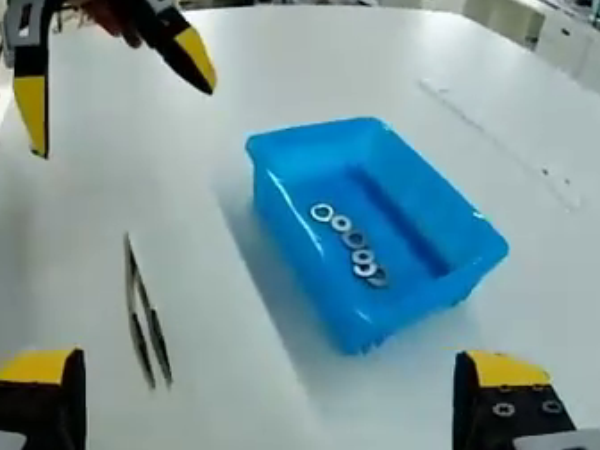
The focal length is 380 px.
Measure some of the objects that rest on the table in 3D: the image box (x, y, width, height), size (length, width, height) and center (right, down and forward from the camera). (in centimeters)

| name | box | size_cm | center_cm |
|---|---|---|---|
| blue plastic tray | [246, 118, 263, 236] | [17.3, 12.8, 5.2] | [4.8, -0.3, 26.1] |

